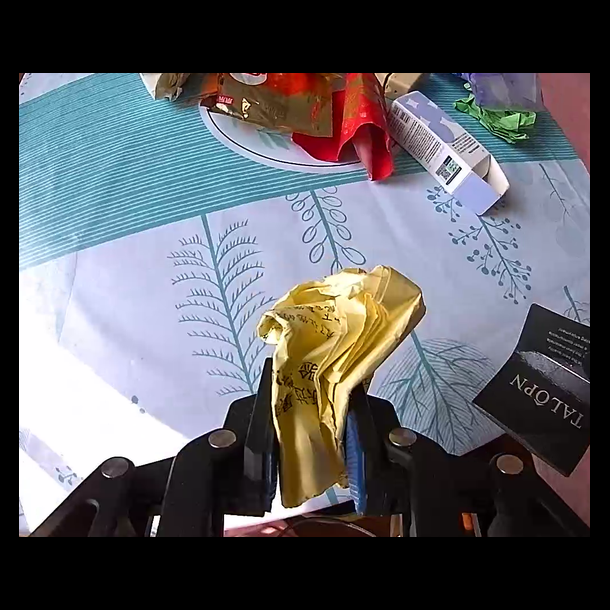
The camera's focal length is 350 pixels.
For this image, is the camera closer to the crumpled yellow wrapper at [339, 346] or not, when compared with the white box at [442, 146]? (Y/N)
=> Y
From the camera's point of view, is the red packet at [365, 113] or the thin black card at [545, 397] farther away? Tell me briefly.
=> the red packet
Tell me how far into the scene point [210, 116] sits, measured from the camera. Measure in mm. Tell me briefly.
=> That's 267 mm.
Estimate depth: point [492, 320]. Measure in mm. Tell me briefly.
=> It's roughly 237 mm from the lens.
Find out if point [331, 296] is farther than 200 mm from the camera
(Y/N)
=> N
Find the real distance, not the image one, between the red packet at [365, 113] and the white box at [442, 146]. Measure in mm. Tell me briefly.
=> 70 mm or so.
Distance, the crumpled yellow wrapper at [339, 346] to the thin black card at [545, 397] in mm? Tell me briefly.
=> Just about 94 mm.
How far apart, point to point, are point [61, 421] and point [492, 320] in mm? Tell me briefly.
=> roughly 313 mm
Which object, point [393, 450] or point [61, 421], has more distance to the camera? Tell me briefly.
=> Point [61, 421] is farther.
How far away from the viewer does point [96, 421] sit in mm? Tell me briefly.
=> Close to 191 mm.
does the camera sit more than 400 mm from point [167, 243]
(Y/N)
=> N
